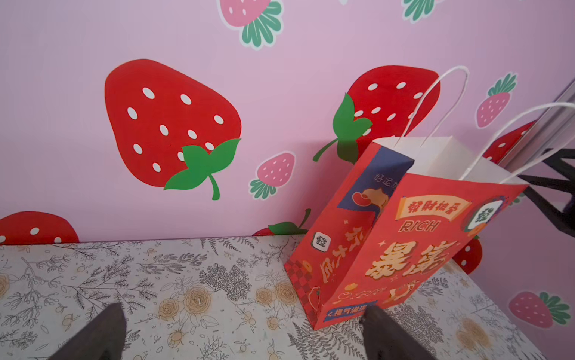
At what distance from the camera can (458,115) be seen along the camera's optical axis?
0.507m

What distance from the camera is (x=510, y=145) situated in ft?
2.004

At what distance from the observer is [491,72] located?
468mm

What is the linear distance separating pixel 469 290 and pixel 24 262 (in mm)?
786

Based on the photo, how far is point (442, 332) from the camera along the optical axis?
0.473 m

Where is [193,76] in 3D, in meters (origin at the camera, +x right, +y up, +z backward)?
(-0.111, 0.114, -0.277)

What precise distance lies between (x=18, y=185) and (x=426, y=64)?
576mm

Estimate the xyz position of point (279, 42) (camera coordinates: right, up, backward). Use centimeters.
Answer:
(-1.2, 15.3, -29.5)

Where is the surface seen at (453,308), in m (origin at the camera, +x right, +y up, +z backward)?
(0.301, -0.222, -0.525)

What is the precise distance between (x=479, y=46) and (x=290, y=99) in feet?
1.015

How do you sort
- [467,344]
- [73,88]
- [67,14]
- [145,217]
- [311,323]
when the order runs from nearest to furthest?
[67,14], [73,88], [145,217], [311,323], [467,344]

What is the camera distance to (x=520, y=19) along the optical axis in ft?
1.385

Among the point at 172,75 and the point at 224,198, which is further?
the point at 224,198

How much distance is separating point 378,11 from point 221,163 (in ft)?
0.900

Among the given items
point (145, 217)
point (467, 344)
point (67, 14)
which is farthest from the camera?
point (467, 344)

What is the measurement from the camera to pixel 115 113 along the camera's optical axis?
26.4cm

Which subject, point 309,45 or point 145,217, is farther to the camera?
point 145,217

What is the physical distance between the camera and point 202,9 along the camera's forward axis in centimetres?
24.2

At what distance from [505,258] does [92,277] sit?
828 millimetres

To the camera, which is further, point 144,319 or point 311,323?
point 311,323

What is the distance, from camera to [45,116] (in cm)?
23.5

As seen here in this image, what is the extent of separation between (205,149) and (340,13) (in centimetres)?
23.2

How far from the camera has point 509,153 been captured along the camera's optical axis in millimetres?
621
